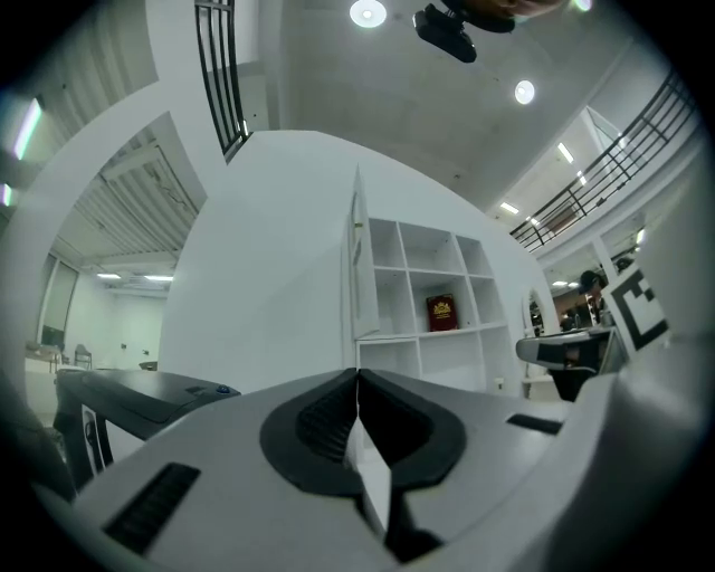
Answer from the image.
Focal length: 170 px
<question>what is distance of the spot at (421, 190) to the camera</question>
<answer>1.63 m</answer>
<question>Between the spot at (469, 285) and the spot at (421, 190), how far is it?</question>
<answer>1.27 m</answer>
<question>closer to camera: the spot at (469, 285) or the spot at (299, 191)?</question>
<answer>The spot at (469, 285)</answer>
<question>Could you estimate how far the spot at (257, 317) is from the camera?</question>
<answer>0.83 m</answer>
